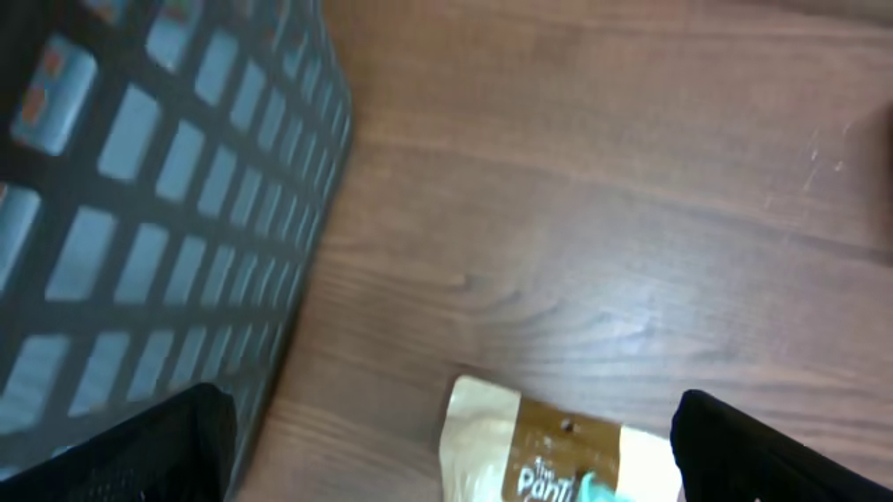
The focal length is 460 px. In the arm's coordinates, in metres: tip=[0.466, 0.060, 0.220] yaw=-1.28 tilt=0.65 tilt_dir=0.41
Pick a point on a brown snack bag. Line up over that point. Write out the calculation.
Brown snack bag: at (551, 446)
Spot straight below the gripper: (474, 361)
Error right in the image ≈ 0.048 m
Error up in the image ≈ -0.051 m
Image right, in the arm's axes = (cos(yaw), sin(yaw)) = (cos(-1.28), sin(-1.28)) = (0.287, -0.958)
Image up, in the arm's axes = (-sin(yaw), cos(yaw)) = (0.958, 0.287)
Move = error right · image right + error up · image up = 0.048 · (0.287, -0.958) + (-0.051) · (0.958, 0.287) = (-0.035, -0.061) m
Target = tip + move = (0.466, 0.060) + (-0.035, -0.061) = (0.431, -0.001) m
Length of the move = √((-0.035)² + (-0.061)²) = 0.070 m
Lined up before moving (within 0.02 m)? 0.070 ≥ 0.02, so no
